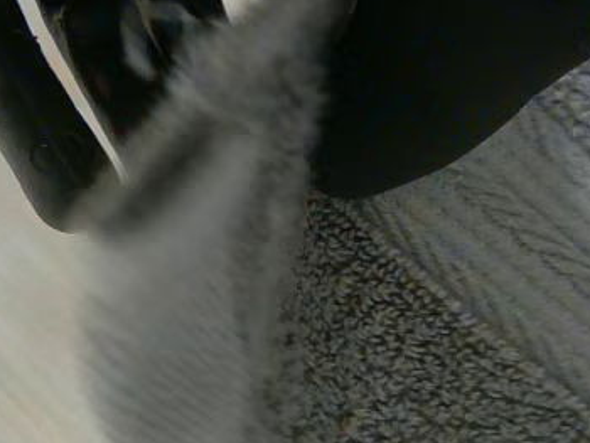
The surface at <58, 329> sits 53.3cm from the camera.
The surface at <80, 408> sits 54.1cm from the camera.
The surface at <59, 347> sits 53.4cm from the camera.
